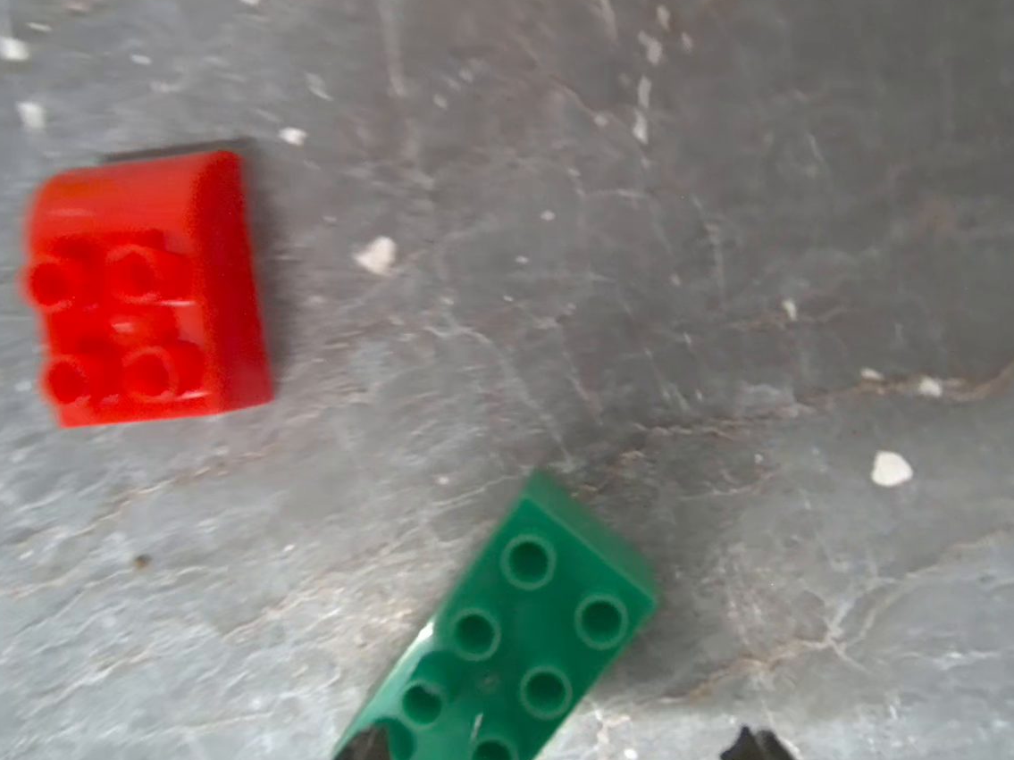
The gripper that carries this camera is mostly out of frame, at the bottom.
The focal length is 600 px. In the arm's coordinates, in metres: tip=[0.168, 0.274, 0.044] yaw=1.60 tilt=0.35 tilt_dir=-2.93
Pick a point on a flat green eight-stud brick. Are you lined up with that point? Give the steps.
Flat green eight-stud brick: pixel (507, 667)
Where the gripper would land: (580, 723)
Gap right in the image ≈ -0.013 m
Gap up in the image ≈ 0.008 m
Image right, in the arm's axes = (cos(yaw), sin(yaw)) = (cos(1.60), sin(1.60)) = (-0.029, 1.000)
Image up, in the arm's axes = (-sin(yaw), cos(yaw)) = (-1.000, -0.029)
Move = gap right * image right + gap up * image up = -0.013 * (-0.029, 1.000) + 0.008 * (-1.000, -0.029) = (-0.008, -0.013) m
Goal = tip + move = (0.168, 0.274) + (-0.008, -0.013) = (0.160, 0.261) m
Length of the move = sqrt((-0.008)^2 + (-0.013)^2) = 0.015 m
Lined up (within 0.02 m)? 0.015 < 0.02, so yes
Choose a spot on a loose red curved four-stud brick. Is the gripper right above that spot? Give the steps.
Loose red curved four-stud brick: pixel (146, 288)
Where the gripper would land: (580, 723)
Gap right in the image ≈ -0.078 m
Gap up in the image ≈ 0.070 m
Image right, in the arm's axes = (cos(yaw), sin(yaw)) = (cos(1.60), sin(1.60)) = (-0.029, 1.000)
Image up, in the arm's axes = (-sin(yaw), cos(yaw)) = (-1.000, -0.029)
Move = gap right * image right + gap up * image up = -0.078 * (-0.029, 1.000) + 0.070 * (-1.000, -0.029) = (-0.068, -0.080) m
Goal = tip + move = (0.168, 0.274) + (-0.068, -0.080) = (0.100, 0.194) m
Length of the move = sqrt((-0.068)^2 + (-0.080)^2) = 0.105 m
Lined up (within 0.02 m)? 0.105 >= 0.02, so no
